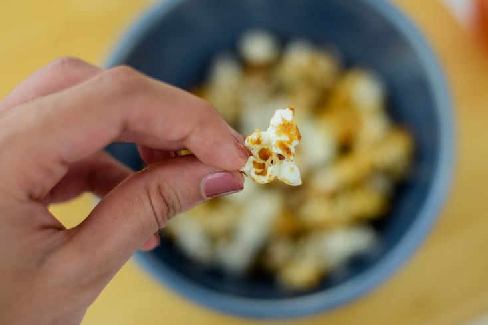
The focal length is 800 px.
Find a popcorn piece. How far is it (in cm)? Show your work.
Pixel: (274, 151)
Edge pixels: (265, 183), (286, 108)
Apparent size = sqrt((286 - 265)^2 + (183 - 108)^2) = 78 px
True size: about 2.8 cm
Distance from the camera = focal length * true size / apparent size = 800 * 2.8 / 78 = 28.7 cm
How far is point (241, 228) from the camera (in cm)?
42.1
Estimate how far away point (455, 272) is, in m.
0.426
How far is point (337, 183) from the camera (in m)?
0.421
